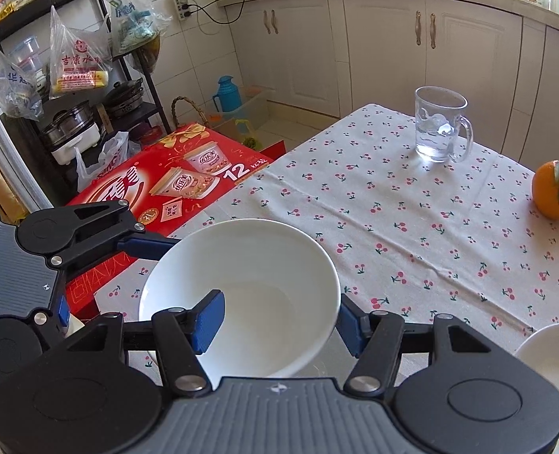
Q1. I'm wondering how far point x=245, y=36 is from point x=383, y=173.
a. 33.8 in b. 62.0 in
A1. b. 62.0 in

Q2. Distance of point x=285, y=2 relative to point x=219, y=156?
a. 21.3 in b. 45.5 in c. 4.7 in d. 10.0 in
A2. b. 45.5 in

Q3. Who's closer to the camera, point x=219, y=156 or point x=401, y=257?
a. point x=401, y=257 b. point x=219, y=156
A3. a. point x=401, y=257

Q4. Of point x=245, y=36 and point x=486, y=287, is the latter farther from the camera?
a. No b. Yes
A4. a. No

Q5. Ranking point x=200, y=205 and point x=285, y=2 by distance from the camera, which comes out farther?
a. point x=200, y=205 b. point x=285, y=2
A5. b. point x=285, y=2

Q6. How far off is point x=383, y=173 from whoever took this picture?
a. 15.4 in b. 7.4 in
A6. a. 15.4 in

